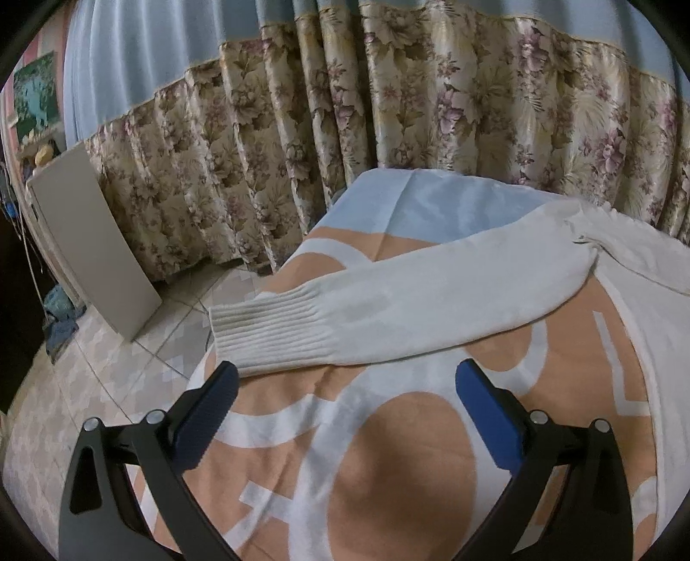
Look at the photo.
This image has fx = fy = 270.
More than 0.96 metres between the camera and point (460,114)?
nope
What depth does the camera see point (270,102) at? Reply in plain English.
The range from the camera to point (270,102) is 63.5 centimetres.
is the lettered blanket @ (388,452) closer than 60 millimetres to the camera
nope
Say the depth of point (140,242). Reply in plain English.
The range from the camera to point (140,242) is 101.4 centimetres.
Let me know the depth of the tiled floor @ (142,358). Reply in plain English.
The z-distance from the camera to the tiled floor @ (142,358) is 89.1 centimetres.
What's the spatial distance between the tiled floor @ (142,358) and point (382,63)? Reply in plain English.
The 3D distance between the tiled floor @ (142,358) and point (382,63) comes to 136.5 centimetres.
